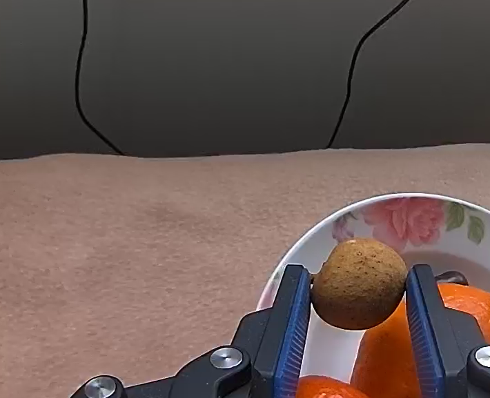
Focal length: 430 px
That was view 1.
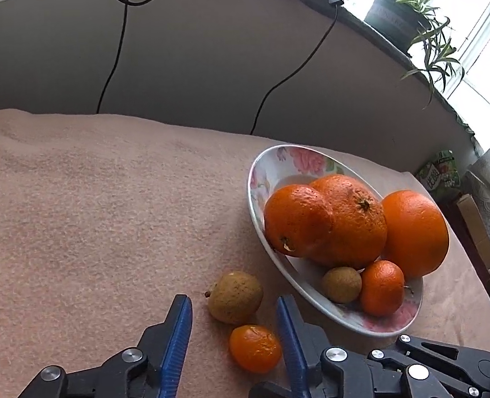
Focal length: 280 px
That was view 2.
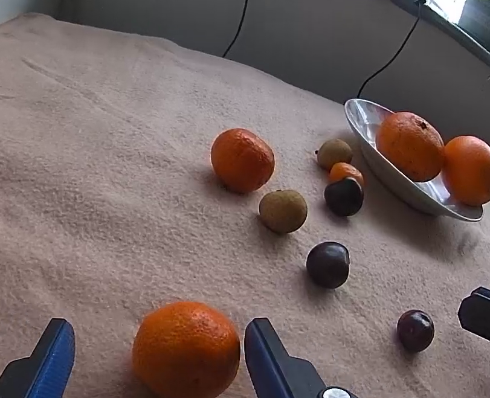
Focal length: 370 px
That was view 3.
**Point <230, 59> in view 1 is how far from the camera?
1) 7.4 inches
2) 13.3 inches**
2

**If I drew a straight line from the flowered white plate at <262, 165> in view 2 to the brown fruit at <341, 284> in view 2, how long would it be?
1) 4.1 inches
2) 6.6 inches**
1

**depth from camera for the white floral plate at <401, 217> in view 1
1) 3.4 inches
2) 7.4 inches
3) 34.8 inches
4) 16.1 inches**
2

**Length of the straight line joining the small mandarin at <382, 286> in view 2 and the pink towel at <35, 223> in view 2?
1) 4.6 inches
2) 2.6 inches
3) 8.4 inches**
3

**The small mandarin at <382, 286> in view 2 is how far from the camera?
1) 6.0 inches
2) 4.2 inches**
1

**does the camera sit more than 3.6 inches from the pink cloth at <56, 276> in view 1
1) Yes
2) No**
1

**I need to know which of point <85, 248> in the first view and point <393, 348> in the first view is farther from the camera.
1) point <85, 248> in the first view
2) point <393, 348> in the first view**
1

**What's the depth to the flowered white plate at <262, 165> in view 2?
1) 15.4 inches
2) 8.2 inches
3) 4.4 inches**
2

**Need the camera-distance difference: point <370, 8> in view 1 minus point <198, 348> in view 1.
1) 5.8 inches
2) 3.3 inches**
1

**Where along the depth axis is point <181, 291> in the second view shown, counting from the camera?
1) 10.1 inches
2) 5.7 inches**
2

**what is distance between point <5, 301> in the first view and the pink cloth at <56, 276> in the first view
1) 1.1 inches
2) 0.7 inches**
1

